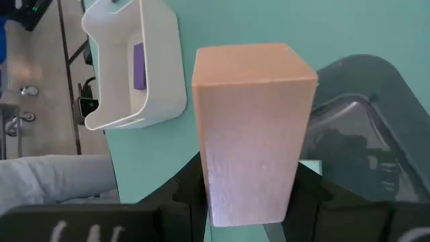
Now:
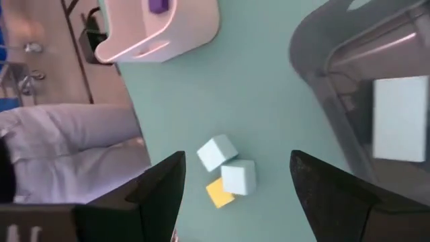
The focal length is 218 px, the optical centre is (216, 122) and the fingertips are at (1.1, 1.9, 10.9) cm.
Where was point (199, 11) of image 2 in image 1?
[169, 97]
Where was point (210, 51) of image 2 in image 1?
[179, 123]
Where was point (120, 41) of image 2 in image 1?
[107, 111]
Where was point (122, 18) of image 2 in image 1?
[111, 93]
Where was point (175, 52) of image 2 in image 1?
[153, 121]
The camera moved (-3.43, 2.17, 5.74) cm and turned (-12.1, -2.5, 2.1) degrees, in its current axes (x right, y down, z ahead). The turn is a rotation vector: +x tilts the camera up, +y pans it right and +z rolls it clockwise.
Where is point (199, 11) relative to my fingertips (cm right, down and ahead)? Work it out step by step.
Match in image 1: (169, 97)
Lens distortion: small
Corrected for the turn = (169, 97) rotated by (12.1, 2.5, -2.1) degrees = (175, 51)
Parallax in y = 51 - 11 = 40 px
Pixels from centre = 51 - 122 = -71 px
Depth = (focal length * move down - pixels from centre * move ahead) / parallax = (218 * 2.17 - (-71) * 5.74) / 40 = (473.06 - (-407.54)) / 40 = 880.6 / 40 = 22.0 cm
Right of the camera = (x - centre x) * depth / focal length = (199 - 216) * 22.0 / 218 = -1.7 cm
Down from the camera = (y - centre y) * depth / focal length = (11 - 122) * 22.0 / 218 = -11.2 cm
Offset = (right, down, depth) - fingertips = (-1.7, -11.2, 22.0) - (1.1, 1.9, 10.9) = (-2.8, -13.1, 11.1) cm
If I closed now, would that point be between the fingertips? no
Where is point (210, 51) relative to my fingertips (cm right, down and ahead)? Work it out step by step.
Match in image 1: (179, 123)
Lens distortion: small
Corrected for the turn = (179, 123) rotated by (12.1, 2.5, -2.1) degrees = (187, 78)
Parallax in y = 78 - 51 = 27 px
Pixels from centre = 78 - 122 = -44 px
Depth = (focal length * move down - pixels from centre * move ahead) / parallax = (218 * 2.17 - (-44) * 5.74) / 27 = (473.06 - (-252.56)) / 27 = 725.62 / 27 = 26.9 cm
Right of the camera = (x - centre x) * depth / focal length = (210 - 216) * 26.9 / 218 = -0.7 cm
Down from the camera = (y - centre y) * depth / focal length = (51 - 122) * 26.9 / 218 = -8.8 cm
Offset = (right, down, depth) - fingertips = (-0.7, -8.8, 26.9) - (1.1, 1.9, 10.9) = (-1.8, -10.7, 16.0) cm
If I closed now, would that point be between the fingertips? no
